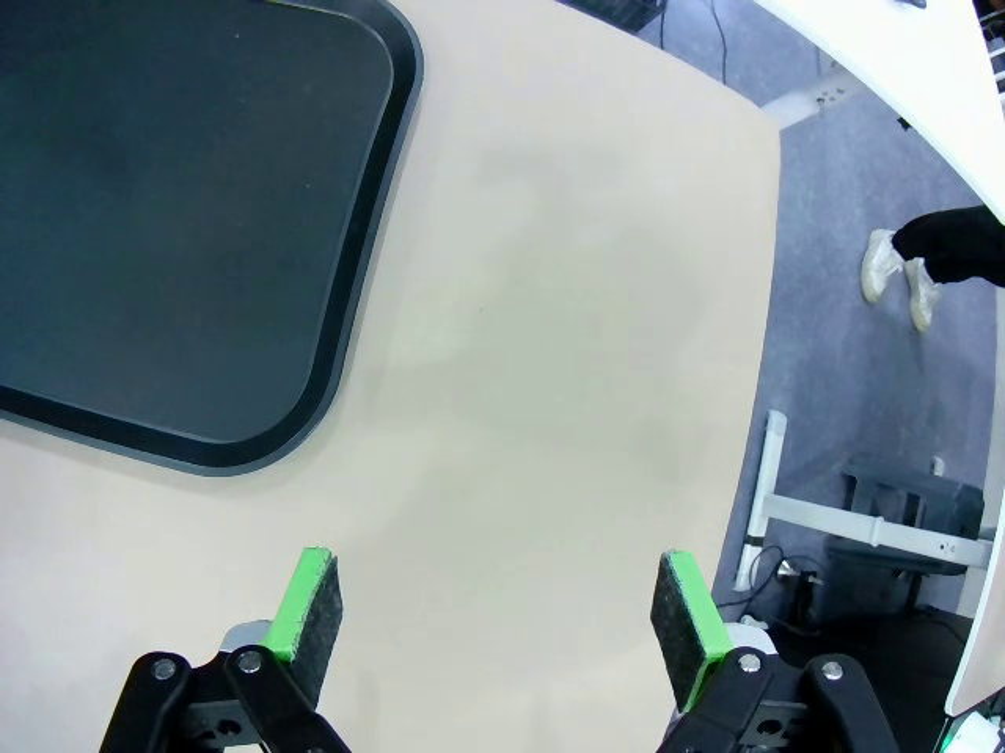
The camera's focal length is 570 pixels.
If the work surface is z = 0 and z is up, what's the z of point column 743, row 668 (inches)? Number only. 8.3
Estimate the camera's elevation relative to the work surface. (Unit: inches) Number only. 11.0
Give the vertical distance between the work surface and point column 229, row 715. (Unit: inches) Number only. 7.5
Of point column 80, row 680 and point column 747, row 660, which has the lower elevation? point column 80, row 680
